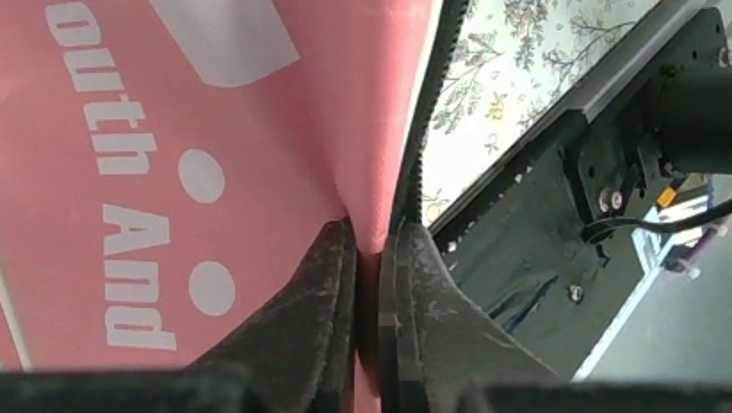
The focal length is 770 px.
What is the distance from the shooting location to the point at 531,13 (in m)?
0.378

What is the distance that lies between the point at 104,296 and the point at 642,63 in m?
0.355

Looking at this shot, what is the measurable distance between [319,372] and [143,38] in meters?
0.111

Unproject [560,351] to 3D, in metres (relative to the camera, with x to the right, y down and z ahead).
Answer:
(0.103, 0.076, 0.409)

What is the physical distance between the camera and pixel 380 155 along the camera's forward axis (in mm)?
123

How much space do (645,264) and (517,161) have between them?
14.1 centimetres

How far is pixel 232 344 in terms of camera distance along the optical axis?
9.1 cm

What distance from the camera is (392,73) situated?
0.382 ft

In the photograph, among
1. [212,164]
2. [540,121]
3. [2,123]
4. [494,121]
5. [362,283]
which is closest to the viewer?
[362,283]

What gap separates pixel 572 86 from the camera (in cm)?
41.2

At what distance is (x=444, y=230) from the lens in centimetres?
34.6

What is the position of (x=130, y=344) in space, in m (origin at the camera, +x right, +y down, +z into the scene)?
(-0.059, 0.034, 0.198)

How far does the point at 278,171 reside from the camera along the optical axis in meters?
0.156

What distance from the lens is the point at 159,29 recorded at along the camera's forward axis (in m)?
0.163

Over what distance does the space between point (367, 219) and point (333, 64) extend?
26 mm

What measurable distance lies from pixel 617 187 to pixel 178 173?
30.7 centimetres

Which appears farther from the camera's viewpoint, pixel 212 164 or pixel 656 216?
pixel 656 216

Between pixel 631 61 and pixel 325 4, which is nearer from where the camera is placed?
pixel 325 4

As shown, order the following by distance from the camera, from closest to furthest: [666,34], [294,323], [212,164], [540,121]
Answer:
[294,323]
[212,164]
[540,121]
[666,34]

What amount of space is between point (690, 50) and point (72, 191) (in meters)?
0.406

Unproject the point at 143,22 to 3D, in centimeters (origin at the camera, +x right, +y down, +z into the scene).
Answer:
(-4.8, -4.0, 16.5)

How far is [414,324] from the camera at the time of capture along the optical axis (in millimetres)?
96
